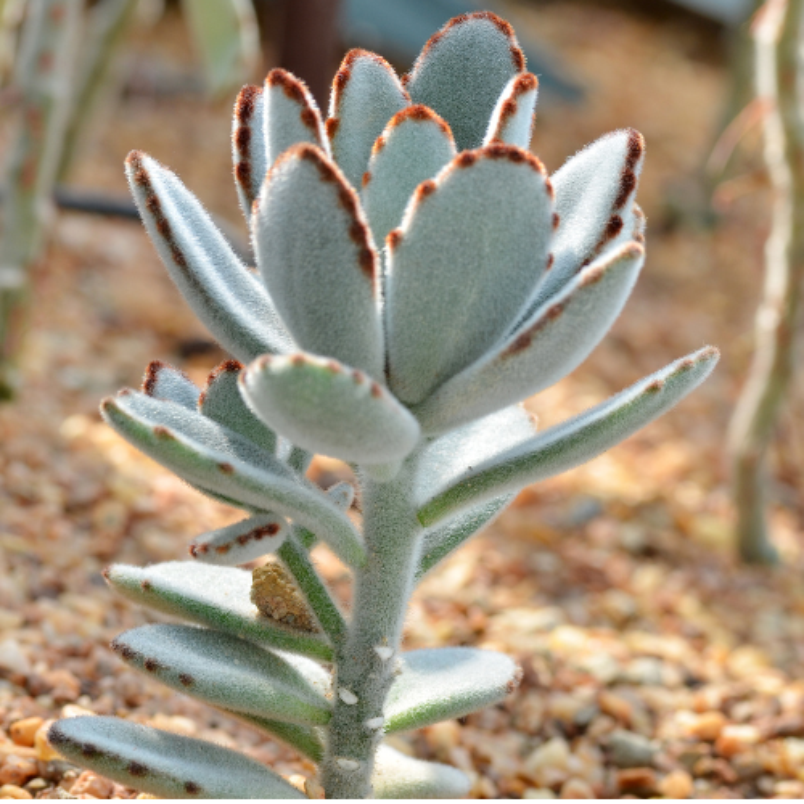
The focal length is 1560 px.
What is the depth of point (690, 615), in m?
0.515
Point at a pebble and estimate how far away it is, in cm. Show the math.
Location: (631, 750)
Edges: (608, 742), (655, 756)
Size in pixels = √((655 − 608)² + (756 − 742)²) = 49 px
Real size ≈ 1.3 cm
Distance from the camera = focal length × real size / size in pixels = 1560 × 1.3 / 49 = 41.4 cm
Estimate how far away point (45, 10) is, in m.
0.530
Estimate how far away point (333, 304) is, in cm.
26.9
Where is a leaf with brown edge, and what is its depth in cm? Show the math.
Location: (573, 439)
Edges: (418, 516), (717, 359)
Size in pixels = √((717 − 418)² + (516 − 359)²) = 338 px
Real size ≈ 6.1 cm
Distance from the camera = focal length × real size / size in pixels = 1560 × 6.1 / 338 = 28.2 cm
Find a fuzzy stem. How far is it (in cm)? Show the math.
Location: (370, 635)
Edges: (344, 796), (409, 459)
Size in pixels = √((409 − 344)² + (796 − 459)²) = 343 px
Real size ≈ 6.6 cm
Distance from the camera = focal length × real size / size in pixels = 1560 × 6.6 / 343 = 30.0 cm
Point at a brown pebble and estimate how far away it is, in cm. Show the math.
Location: (280, 597)
Edges: (256, 568), (311, 631)
Size in pixels = √((311 − 256)² + (631 − 568)²) = 84 px
Real size ≈ 1.6 cm
Distance from the camera = focal length × real size / size in pixels = 1560 × 1.6 / 84 = 29.7 cm
